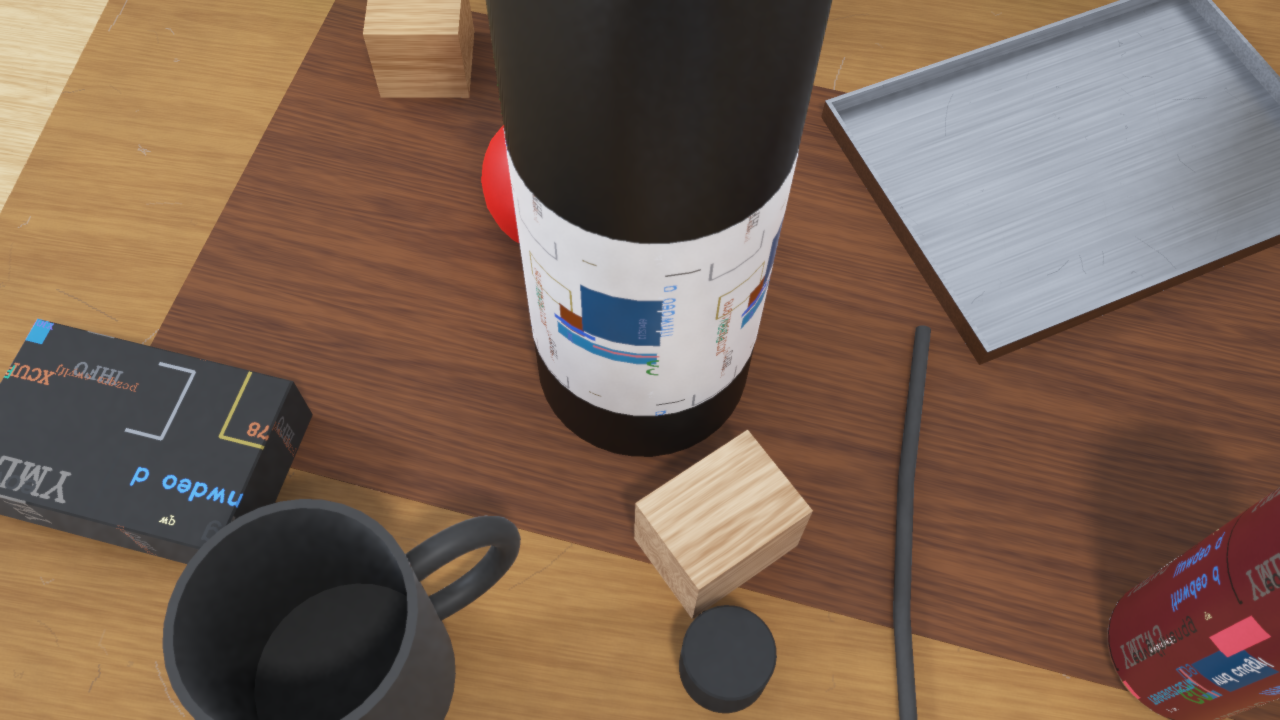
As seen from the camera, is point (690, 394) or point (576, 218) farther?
point (690, 394)

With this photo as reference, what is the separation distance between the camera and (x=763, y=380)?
0.468 meters

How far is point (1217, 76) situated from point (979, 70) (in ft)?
0.378

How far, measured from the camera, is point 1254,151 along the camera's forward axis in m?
0.523

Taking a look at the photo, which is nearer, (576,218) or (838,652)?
(576,218)

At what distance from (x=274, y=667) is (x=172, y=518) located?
6.5 cm

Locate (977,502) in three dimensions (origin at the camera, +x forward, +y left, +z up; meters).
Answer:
(0.445, -0.133, -0.056)

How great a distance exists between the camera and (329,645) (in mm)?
411

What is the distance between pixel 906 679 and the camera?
1.333ft

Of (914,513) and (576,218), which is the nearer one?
(576,218)

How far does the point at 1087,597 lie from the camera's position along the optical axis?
428mm

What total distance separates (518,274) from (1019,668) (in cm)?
25.6

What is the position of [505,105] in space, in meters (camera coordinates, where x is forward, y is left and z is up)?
(0.301, 0.036, 0.068)

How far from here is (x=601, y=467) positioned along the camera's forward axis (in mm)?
449

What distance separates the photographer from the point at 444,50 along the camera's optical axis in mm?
506

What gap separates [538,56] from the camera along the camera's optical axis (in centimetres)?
26.2

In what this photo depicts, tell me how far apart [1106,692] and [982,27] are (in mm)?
323
